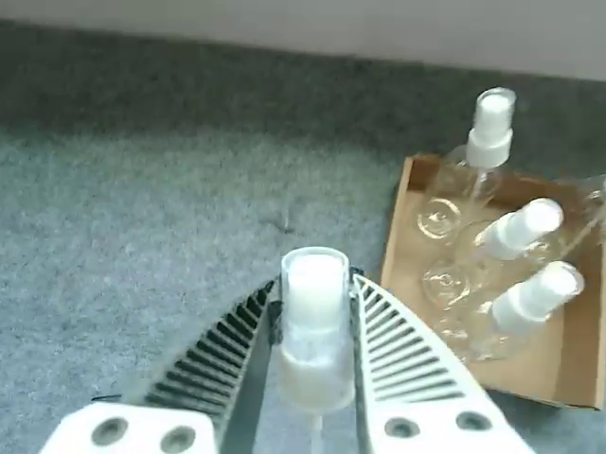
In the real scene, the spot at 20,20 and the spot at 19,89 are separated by 8.5 cm, point to point.
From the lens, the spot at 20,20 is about 44.3 cm away.
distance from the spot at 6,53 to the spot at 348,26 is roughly 34.9 cm
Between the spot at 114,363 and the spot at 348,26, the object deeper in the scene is the spot at 348,26.
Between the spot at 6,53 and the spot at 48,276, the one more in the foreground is the spot at 48,276.
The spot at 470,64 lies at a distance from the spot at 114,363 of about 40.6 cm.
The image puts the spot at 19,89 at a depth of 42.0 cm.
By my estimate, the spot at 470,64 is 40.6 cm from the camera.
